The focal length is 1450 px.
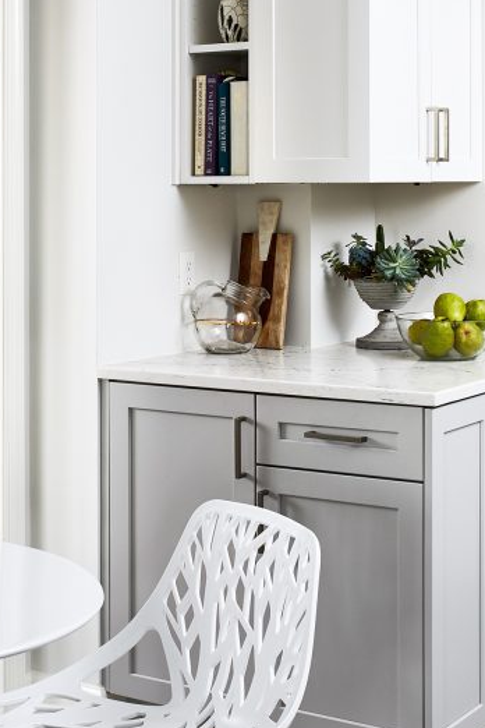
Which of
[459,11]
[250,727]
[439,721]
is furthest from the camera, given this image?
[459,11]

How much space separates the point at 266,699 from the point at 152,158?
68.5 inches

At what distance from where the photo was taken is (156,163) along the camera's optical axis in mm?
3901

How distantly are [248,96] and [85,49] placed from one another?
1.55ft

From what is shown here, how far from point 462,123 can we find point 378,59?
0.50m

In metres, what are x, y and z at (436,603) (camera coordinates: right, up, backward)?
(0.43, -0.53, -3.35)

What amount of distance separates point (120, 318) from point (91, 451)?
0.35 meters

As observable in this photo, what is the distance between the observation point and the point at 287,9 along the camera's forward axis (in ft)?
12.2

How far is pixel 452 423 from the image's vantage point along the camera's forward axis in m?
3.35

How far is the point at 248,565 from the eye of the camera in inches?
112

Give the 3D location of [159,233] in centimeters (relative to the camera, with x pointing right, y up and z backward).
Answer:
(-22, 35, -393)

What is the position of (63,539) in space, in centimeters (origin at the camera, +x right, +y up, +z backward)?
(-47, -46, -384)

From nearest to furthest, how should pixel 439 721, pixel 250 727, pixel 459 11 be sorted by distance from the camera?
pixel 250 727
pixel 439 721
pixel 459 11

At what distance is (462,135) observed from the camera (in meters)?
4.06

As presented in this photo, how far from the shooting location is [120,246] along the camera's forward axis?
3.77m

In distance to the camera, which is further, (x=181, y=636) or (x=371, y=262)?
(x=371, y=262)

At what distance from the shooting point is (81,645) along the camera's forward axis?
3830 millimetres

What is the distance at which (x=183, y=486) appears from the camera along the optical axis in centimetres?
369

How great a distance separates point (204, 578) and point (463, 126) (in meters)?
1.48

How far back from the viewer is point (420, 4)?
150 inches

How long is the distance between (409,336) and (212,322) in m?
0.53

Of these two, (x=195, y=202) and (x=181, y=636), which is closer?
(x=181, y=636)

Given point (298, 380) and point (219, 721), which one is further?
point (298, 380)
